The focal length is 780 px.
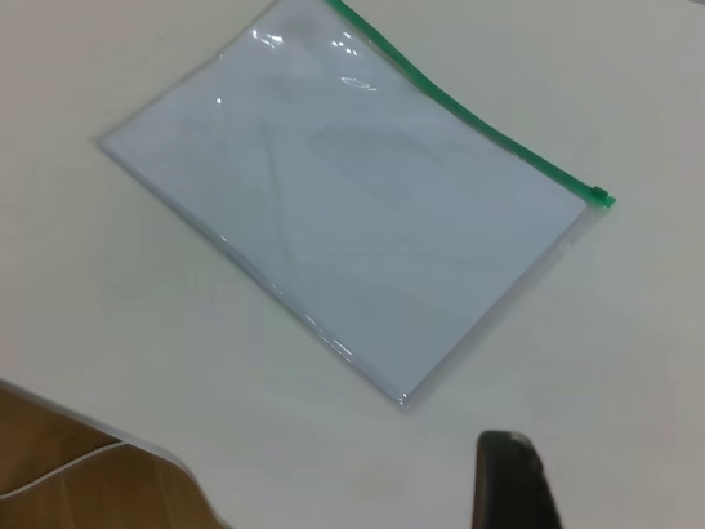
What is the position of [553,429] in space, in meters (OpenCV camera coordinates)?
(0.116, 0.095, 0.456)

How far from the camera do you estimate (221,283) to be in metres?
0.498

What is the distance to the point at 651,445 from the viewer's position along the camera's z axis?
1.490ft

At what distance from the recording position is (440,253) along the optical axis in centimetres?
51.7

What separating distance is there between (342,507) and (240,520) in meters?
0.055

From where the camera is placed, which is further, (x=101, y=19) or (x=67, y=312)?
(x=101, y=19)

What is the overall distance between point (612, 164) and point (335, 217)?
0.666ft

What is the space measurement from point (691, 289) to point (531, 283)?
10.2cm

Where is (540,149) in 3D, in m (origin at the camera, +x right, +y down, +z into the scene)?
(0.135, -0.083, 0.569)

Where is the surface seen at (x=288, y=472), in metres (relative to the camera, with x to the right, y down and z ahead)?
(-0.036, 0.116, 0.434)

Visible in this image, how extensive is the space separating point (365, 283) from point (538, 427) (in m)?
0.137

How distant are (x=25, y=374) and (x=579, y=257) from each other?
353 millimetres

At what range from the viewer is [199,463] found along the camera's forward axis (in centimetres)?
43.5

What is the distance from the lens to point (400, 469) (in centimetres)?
43.9

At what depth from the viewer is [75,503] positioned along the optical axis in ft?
3.384

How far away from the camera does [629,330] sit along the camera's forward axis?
49.3cm

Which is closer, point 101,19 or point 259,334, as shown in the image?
point 259,334

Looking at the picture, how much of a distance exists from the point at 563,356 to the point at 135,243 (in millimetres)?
281

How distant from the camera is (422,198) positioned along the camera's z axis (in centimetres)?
54.0

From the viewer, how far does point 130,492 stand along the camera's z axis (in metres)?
1.040
